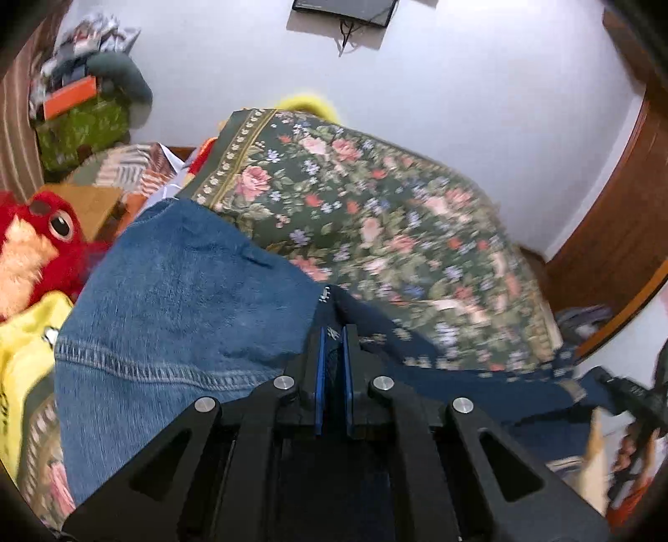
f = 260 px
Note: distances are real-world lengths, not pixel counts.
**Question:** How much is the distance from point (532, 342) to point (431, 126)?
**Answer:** About 1076 mm.

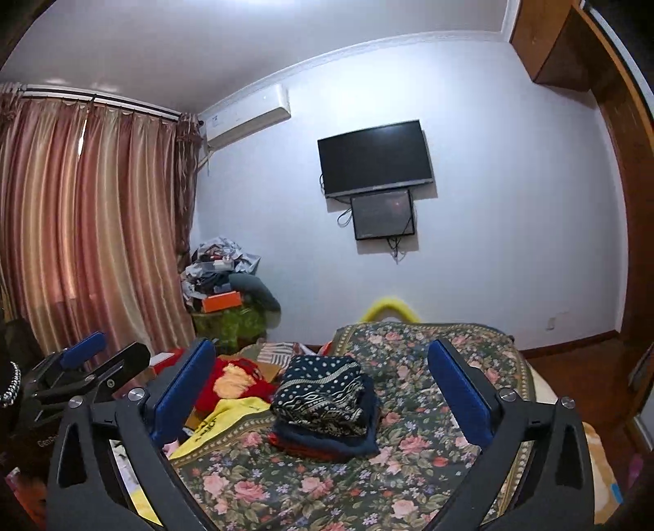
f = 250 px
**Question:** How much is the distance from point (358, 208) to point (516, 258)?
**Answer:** About 1101 mm.

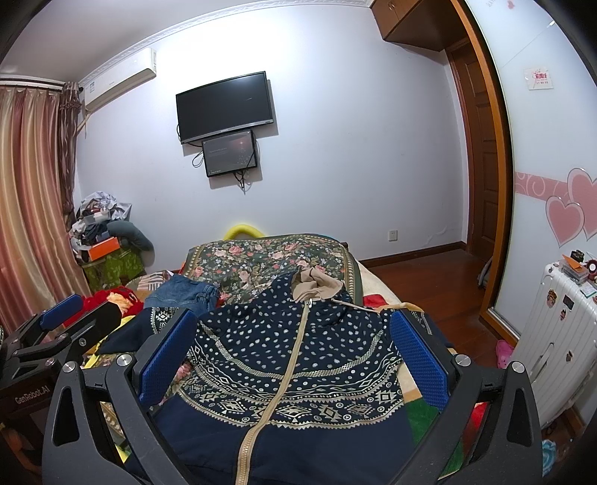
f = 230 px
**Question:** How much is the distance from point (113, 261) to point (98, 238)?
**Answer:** About 218 mm.

